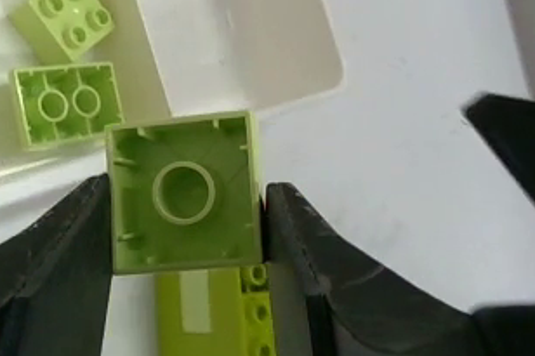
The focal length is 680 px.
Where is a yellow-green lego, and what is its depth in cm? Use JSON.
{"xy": [217, 355], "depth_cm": 28.4}
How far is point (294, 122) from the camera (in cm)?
41.4
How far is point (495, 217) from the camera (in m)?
0.570
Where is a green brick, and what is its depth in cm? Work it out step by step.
Pixel: (183, 172)
Endpoints: (180, 121), (188, 268)
Size in pixels = √((188 - 180)² + (268 - 121)²) = 147 px
Physical size ≈ 3.1 cm
Depth = focal length · physical size / size in pixels = 680 · 3.1 / 147 = 14.3 cm
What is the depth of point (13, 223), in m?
0.278
